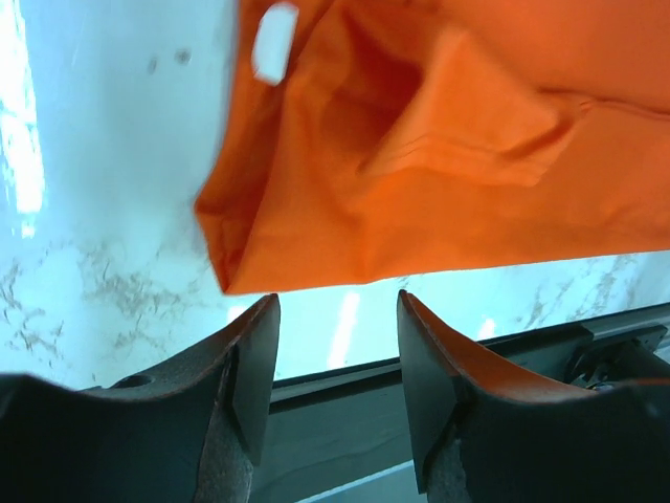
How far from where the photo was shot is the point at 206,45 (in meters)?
0.154

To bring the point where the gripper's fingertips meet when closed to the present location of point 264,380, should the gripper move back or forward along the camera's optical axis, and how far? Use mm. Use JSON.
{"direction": "back", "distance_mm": 29}

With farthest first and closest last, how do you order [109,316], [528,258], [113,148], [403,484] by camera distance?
[403,484] > [528,258] > [109,316] > [113,148]

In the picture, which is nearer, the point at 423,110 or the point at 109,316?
the point at 423,110

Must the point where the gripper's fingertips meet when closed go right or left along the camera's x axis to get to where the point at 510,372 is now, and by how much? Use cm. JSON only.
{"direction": "right", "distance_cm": 3.5}

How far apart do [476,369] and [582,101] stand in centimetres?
23.8

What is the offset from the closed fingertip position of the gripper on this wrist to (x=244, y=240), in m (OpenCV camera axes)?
(-0.041, -0.024, 0.033)

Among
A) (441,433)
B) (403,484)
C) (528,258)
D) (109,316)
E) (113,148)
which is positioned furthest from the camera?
(403,484)

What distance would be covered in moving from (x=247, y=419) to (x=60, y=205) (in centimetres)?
12.1

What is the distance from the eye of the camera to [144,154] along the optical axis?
0.537 ft

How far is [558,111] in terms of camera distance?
0.234 meters

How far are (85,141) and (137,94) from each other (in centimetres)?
2.6

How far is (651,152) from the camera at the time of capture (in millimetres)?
322

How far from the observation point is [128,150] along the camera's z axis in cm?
16.0

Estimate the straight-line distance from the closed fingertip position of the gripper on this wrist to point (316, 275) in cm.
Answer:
5.6

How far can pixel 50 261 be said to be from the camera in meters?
0.167

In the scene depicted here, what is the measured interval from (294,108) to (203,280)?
0.312ft

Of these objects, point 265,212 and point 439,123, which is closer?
point 265,212

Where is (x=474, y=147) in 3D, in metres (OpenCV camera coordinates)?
(0.073, -0.057, 0.222)

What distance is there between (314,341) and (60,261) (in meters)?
0.147

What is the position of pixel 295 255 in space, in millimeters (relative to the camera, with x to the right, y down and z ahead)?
(-21, 1, 191)

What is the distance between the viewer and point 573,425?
4.2 cm

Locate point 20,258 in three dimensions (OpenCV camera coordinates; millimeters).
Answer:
(-128, 2, 161)

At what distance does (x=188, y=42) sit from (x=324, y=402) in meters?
0.241

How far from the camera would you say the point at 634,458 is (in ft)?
0.111

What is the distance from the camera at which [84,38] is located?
0.137 metres

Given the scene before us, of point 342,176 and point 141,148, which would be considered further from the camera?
point 342,176
